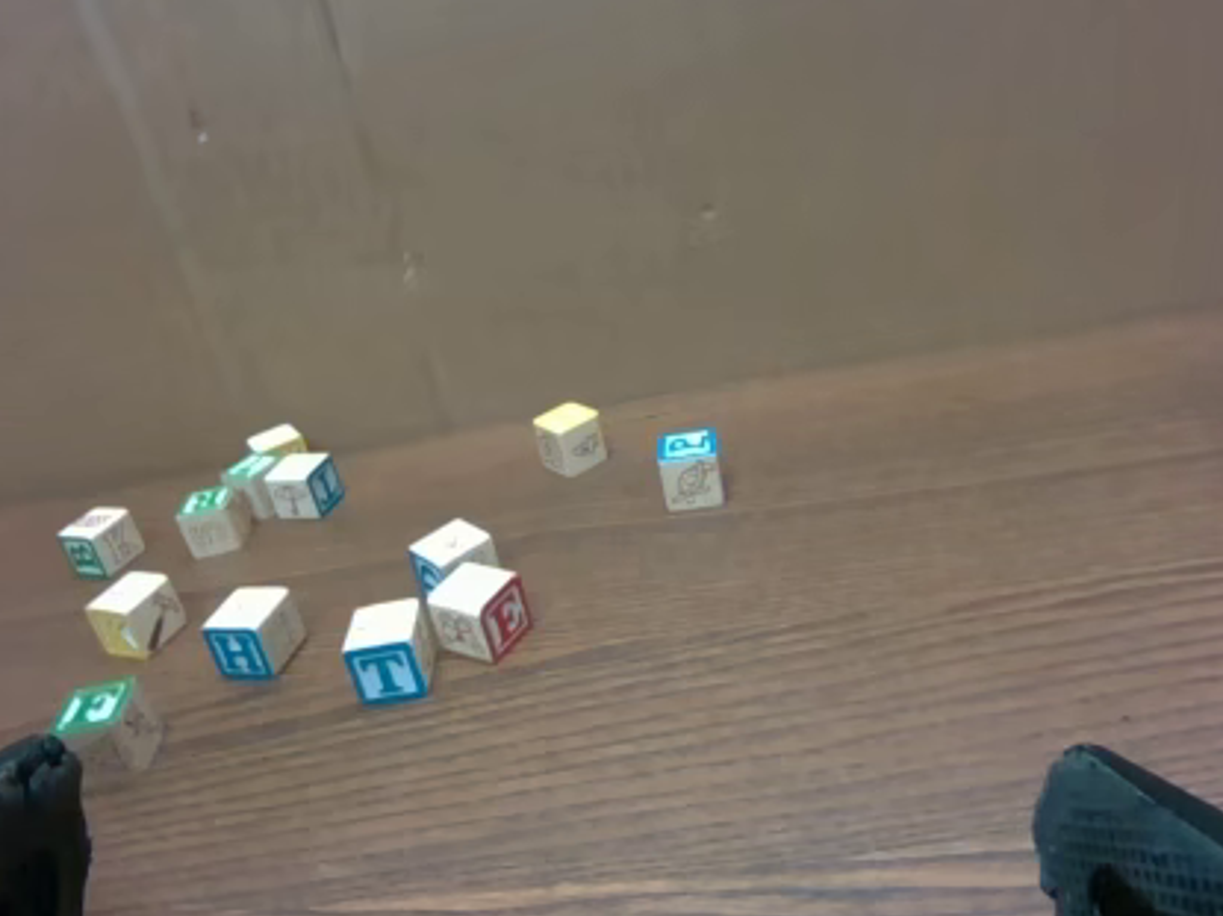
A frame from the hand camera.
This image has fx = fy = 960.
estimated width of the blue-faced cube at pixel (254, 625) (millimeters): 44
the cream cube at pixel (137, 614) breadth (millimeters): 44
